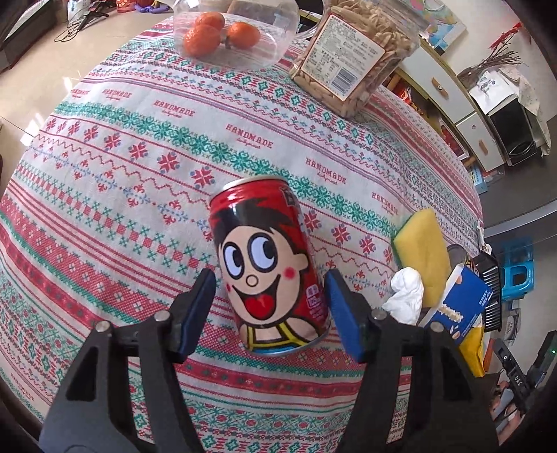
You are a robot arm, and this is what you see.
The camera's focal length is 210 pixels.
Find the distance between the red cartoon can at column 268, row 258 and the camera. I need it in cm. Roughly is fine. 9 cm
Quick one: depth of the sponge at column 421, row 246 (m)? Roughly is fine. 0.15 m
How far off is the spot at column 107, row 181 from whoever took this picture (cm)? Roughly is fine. 12 cm
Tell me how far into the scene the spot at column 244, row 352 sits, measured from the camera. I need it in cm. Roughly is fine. 12 cm
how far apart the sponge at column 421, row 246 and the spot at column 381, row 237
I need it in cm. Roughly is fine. 4 cm
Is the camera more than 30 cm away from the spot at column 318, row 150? No
